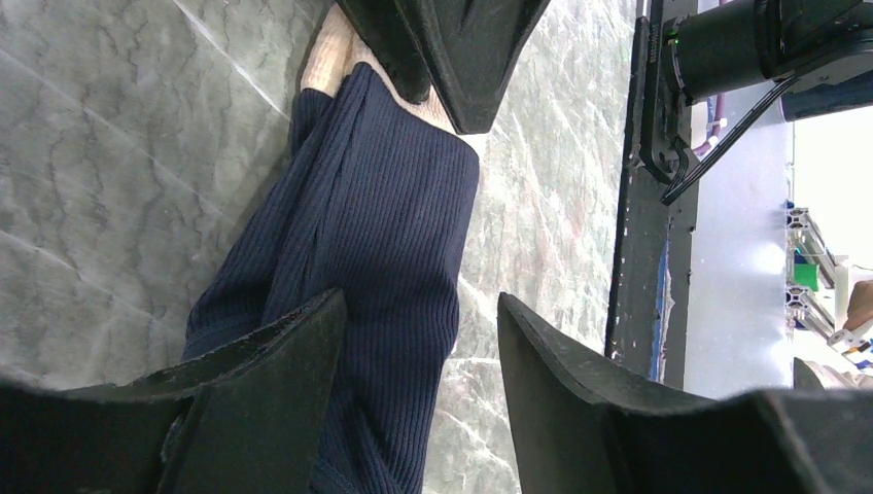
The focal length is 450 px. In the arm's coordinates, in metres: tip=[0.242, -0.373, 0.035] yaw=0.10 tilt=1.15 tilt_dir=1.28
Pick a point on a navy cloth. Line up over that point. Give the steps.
Navy cloth: at (358, 223)
Where the gripper would land: (406, 301)
Error right in the picture ≈ -0.020 m
Error up in the picture ≈ 0.025 m
Picture right, in the arm's axes = (cos(yaw), sin(yaw)) = (cos(0.10), sin(0.10)) = (0.995, 0.100)
Picture up, in the arm's axes = (-sin(yaw), cos(yaw)) = (-0.100, 0.995)
Move = error right × picture right + error up × picture up = -0.020 × (0.995, 0.100) + 0.025 × (-0.100, 0.995) = (-0.022, 0.023) m
Goal = tip + move = (0.242, -0.373) + (-0.022, 0.023) = (0.220, -0.350) m
Distance to move = √((-0.022)² + 0.023²) = 0.032 m
Lined up before the move (within 0.02 m)? 0.032 ≥ 0.02, so no
